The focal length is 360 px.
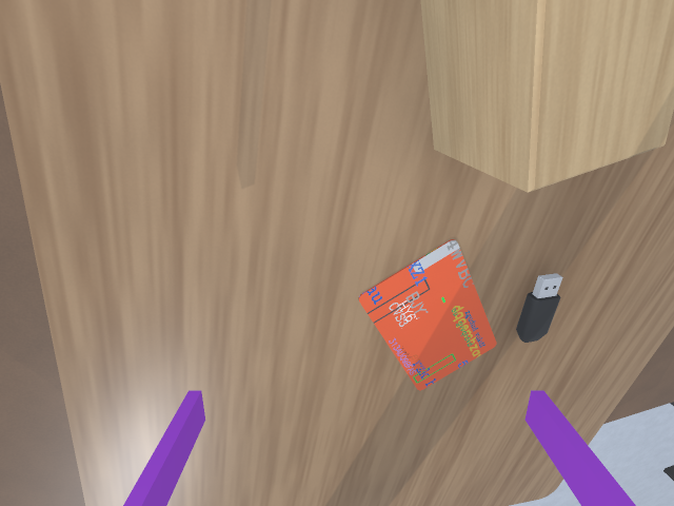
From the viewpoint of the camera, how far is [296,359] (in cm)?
18.0

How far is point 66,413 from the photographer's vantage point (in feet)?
0.529

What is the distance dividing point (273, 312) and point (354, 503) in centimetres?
18.2

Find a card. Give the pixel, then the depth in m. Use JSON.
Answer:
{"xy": [431, 315], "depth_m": 0.189}

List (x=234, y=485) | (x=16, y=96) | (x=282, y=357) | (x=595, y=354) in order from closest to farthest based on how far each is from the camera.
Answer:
(x=16, y=96) < (x=282, y=357) < (x=234, y=485) < (x=595, y=354)

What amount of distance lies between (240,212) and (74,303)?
0.237 ft

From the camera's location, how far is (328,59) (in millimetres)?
121

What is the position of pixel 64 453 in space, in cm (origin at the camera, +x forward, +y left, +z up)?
(17.1, 12.9, -9.5)

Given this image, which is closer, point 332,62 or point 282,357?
point 332,62

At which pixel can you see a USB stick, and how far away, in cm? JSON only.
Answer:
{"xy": [539, 308], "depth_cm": 19.6}

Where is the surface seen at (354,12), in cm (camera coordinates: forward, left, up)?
(11.7, -0.6, 7.8)

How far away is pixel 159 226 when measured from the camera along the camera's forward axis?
13.3cm

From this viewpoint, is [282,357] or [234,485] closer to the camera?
[282,357]

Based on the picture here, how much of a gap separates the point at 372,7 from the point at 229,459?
22.3cm

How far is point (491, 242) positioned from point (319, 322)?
9.2 cm

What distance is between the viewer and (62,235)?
0.413 feet

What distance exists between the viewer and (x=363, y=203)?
15.0 cm

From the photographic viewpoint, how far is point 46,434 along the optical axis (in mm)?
164

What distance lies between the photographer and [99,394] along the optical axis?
0.160 m
